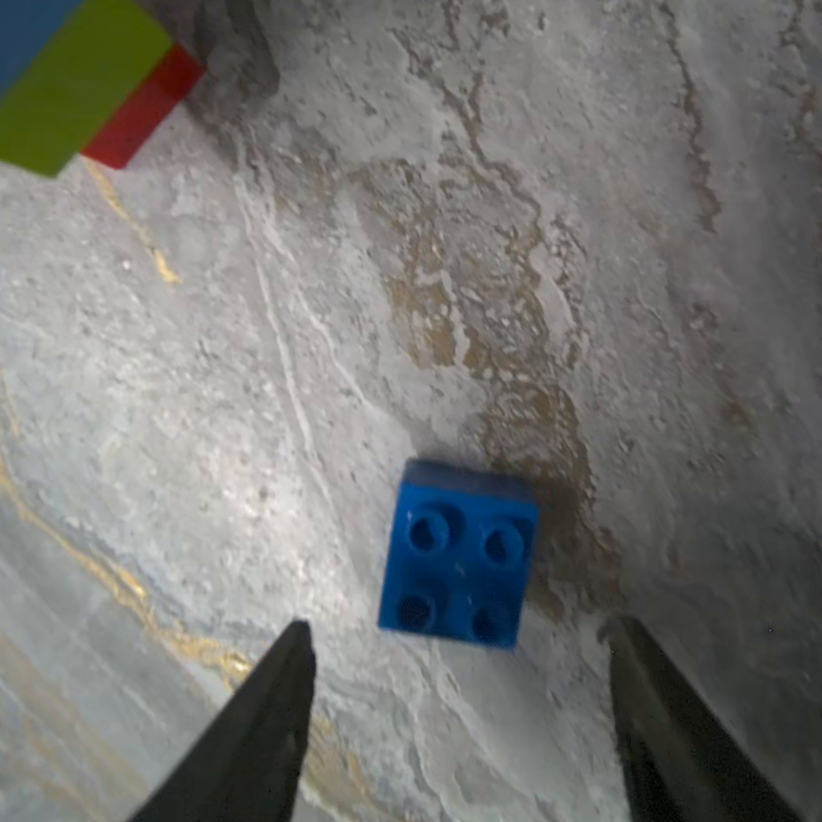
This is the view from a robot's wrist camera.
Tell me whether the wide lime green brick at [110, 44] is left or right of the dark blue brick at [468, 518] in the image. Return JSON.
Answer: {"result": "left"}
Please state whether the dark blue brick at [468, 518] is down or up from the wide lime green brick at [110, 44] in the image frame. Return JSON.
Answer: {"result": "down"}
